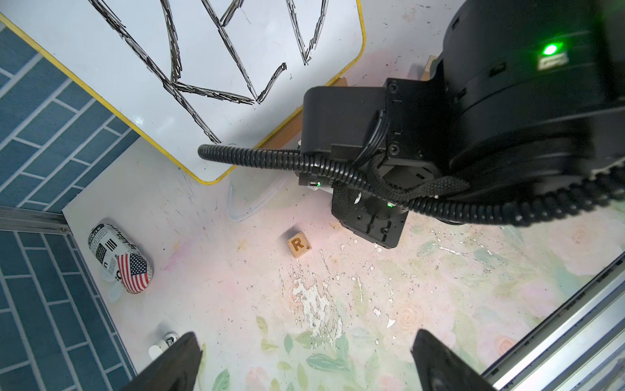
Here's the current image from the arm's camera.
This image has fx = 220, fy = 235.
Which way is the wooden block located at (298,243) from the fingertips, left or right, and how far? left 12 mm
Ignoring left-right and up-down, how far ahead of the fingers along the gripper's pointing direction is the wooden block located at (298,243)? 232 mm
